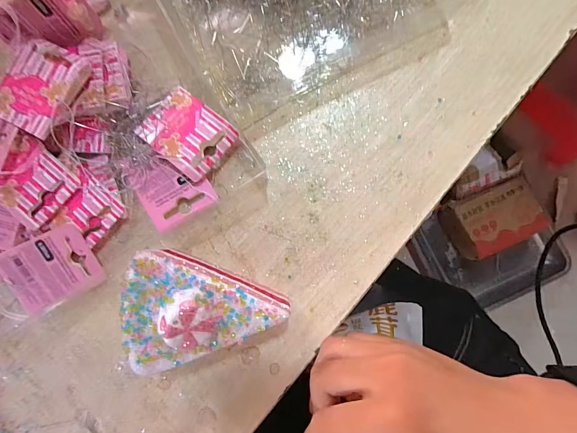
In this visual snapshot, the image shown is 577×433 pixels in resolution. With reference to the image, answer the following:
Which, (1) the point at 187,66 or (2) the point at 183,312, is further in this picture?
(1) the point at 187,66

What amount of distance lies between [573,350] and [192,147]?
1.10m

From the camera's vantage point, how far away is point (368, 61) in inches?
9.00

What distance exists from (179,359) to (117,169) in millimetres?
132

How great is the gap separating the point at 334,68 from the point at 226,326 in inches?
7.10

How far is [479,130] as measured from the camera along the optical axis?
22.4cm

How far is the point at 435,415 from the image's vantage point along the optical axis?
15.7 centimetres

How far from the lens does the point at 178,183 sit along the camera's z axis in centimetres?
22.0

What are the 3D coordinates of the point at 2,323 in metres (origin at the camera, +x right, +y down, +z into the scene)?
(-0.197, 0.073, 0.224)

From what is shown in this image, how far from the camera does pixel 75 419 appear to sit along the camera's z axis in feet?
0.72

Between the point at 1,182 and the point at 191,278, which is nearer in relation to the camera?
the point at 191,278

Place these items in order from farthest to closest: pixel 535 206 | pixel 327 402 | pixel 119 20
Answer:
pixel 535 206 → pixel 119 20 → pixel 327 402

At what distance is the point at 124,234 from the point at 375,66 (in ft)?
0.68

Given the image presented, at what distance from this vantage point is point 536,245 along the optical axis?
0.90 meters

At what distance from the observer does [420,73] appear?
228 mm

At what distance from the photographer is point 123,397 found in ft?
0.72

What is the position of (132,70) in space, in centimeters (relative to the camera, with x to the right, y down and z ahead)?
(-10.9, -10.2, 22.8)

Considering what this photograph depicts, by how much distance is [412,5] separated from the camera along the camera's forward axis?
23.0cm

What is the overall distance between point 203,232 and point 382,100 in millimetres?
152

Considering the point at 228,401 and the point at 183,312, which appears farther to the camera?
the point at 228,401

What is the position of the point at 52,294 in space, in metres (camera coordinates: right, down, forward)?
(-0.158, 0.052, 0.219)

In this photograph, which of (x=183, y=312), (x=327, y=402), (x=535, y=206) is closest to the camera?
(x=183, y=312)

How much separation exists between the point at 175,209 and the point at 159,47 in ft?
0.39
